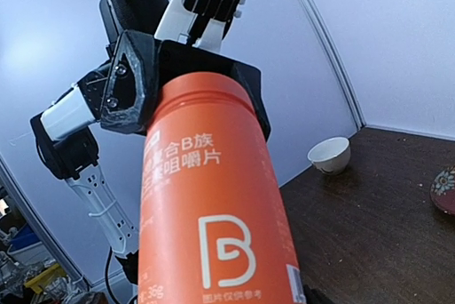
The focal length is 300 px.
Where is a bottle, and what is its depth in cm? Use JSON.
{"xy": [220, 286], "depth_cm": 7.0}
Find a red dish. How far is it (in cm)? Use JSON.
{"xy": [454, 187], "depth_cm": 41.5}
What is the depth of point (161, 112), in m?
0.123
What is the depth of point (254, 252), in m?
0.076
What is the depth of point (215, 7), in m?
0.190
